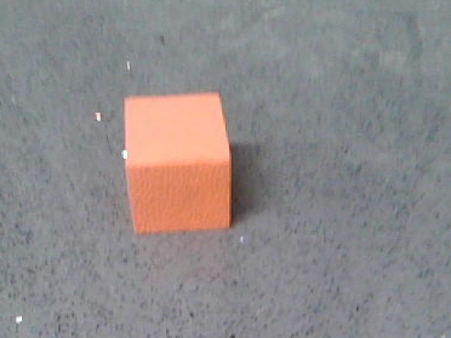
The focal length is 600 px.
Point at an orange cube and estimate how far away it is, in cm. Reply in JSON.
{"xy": [178, 158], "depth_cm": 33.2}
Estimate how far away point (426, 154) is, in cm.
42.4
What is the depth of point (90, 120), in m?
0.445
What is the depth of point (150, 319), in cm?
33.3
